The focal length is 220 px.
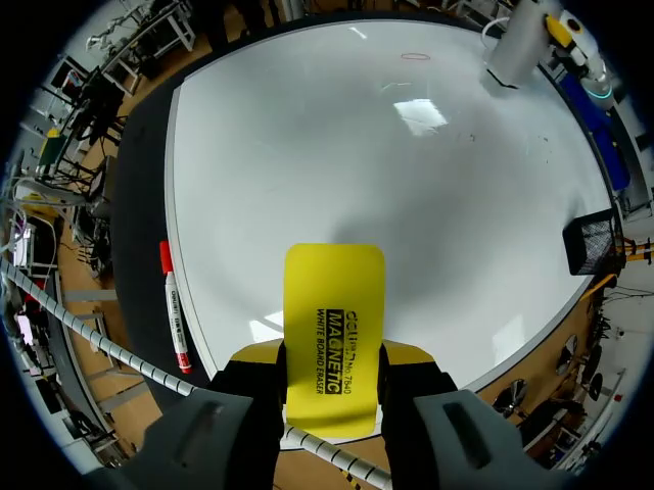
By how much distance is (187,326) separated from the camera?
187mm

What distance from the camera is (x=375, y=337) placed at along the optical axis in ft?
0.29

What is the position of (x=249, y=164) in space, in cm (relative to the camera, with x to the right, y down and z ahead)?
(-8.4, -8.7, 19.7)

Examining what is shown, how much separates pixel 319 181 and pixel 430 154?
117 millimetres

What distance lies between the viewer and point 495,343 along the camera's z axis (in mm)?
166

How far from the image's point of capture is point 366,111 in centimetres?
19.7

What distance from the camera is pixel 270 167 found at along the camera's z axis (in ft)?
0.64

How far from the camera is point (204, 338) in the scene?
0.595 feet

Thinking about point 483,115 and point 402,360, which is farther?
point 483,115

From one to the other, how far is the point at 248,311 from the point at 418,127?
0.835 feet

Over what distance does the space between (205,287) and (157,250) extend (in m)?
0.09

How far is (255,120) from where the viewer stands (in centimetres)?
20.3

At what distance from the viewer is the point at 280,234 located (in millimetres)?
188

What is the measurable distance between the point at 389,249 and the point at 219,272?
0.16 meters

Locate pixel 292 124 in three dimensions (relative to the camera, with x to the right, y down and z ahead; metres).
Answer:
(-0.042, -0.134, 0.200)

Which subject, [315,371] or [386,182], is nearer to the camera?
[315,371]

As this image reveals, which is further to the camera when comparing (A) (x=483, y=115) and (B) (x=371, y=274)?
(A) (x=483, y=115)
